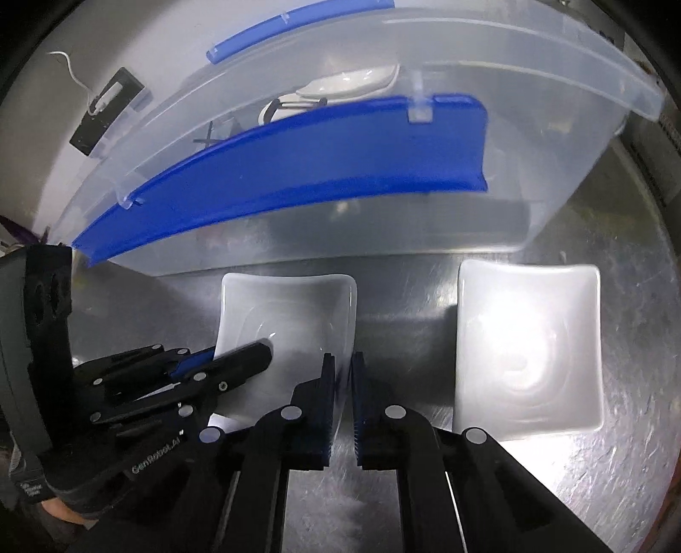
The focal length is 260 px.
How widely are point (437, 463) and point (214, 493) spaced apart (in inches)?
2.29

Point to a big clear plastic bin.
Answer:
(553, 141)

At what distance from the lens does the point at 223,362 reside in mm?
124

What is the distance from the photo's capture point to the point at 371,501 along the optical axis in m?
0.11

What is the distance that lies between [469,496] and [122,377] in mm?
169

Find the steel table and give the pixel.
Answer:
(616, 468)

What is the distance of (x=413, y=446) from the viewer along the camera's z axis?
0.06 metres

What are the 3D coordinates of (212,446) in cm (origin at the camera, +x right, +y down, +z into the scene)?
(-3.8, 4.5, 6.1)

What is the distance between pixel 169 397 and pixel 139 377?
5.1 centimetres

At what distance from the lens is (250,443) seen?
6.3 centimetres

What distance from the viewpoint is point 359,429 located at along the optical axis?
0.244 ft

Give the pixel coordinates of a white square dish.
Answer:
(290, 311)

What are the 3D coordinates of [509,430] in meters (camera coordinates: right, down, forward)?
(0.087, 0.071, 0.101)

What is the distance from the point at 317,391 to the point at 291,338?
0.06 metres

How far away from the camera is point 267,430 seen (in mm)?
69

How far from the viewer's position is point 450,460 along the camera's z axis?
0.07m

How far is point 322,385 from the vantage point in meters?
0.10
